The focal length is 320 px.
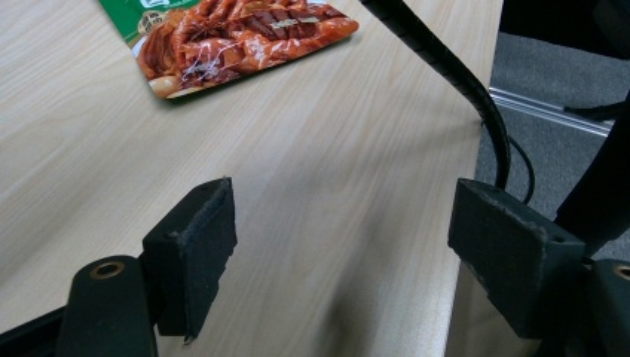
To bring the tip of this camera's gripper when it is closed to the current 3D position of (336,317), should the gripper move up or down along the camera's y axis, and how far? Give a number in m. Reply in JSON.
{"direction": "down", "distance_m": 0.053}

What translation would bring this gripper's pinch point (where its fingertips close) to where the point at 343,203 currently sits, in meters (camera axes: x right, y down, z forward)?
(0.006, 0.006, 0.059)

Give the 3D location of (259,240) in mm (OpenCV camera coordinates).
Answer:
(-28, 30, 159)

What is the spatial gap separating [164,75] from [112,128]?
0.049 m

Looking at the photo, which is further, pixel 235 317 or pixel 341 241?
pixel 341 241

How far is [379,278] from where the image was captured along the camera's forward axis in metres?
0.150

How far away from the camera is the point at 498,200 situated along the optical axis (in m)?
0.082

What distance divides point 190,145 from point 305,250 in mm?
94

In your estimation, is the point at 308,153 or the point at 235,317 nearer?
the point at 235,317

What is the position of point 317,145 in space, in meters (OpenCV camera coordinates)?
(0.001, -0.020, 0.194)

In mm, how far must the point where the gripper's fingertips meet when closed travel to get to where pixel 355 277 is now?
54

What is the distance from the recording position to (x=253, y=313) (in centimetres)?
14.0

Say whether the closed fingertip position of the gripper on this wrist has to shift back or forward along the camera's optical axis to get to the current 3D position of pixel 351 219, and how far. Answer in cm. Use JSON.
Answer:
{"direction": "forward", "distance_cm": 5.4}

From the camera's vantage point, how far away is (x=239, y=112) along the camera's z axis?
0.681ft

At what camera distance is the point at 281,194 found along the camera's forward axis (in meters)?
0.174

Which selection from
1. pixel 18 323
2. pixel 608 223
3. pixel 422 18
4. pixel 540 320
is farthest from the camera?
pixel 608 223

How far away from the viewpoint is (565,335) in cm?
6.7

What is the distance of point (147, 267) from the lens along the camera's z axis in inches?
2.71

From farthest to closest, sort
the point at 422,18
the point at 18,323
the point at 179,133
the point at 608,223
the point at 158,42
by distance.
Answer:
the point at 608,223
the point at 422,18
the point at 158,42
the point at 179,133
the point at 18,323

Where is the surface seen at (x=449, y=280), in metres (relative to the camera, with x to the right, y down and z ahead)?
(0.063, 0.048, 0.151)

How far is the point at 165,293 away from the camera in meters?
0.070

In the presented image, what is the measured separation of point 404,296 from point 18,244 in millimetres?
184

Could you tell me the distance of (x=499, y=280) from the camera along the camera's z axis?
0.077 meters

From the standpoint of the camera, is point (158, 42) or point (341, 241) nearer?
point (341, 241)

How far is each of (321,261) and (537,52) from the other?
1.660 m

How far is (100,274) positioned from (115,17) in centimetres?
26.8

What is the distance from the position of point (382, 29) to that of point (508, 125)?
3.516ft
